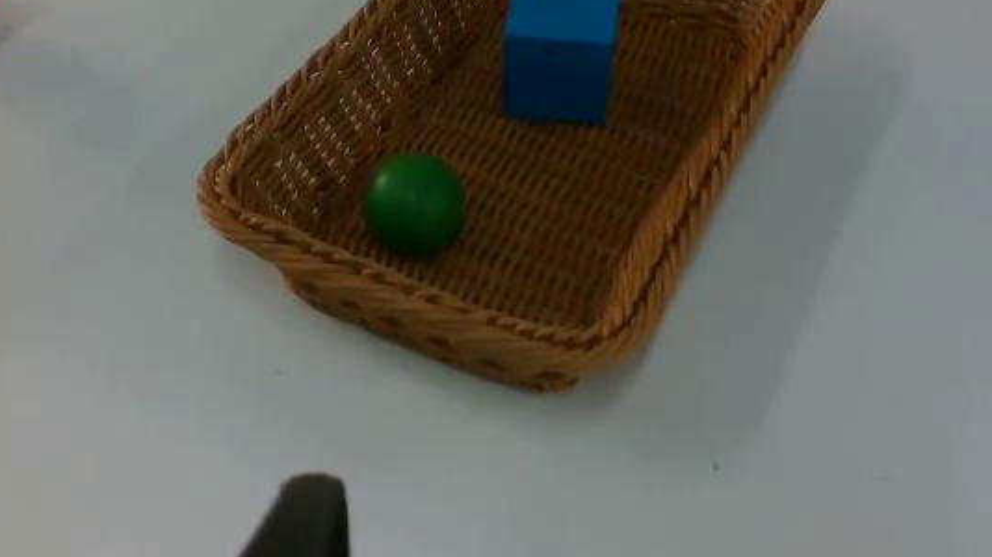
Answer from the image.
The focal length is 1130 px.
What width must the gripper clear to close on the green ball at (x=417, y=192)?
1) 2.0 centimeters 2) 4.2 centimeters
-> 2) 4.2 centimeters
